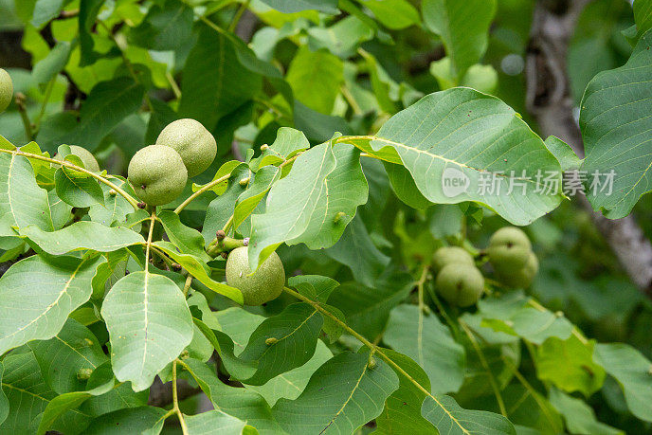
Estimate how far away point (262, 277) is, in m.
2.273
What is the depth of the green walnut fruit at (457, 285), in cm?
261.2
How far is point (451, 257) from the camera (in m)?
2.649
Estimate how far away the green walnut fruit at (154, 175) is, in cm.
230.1
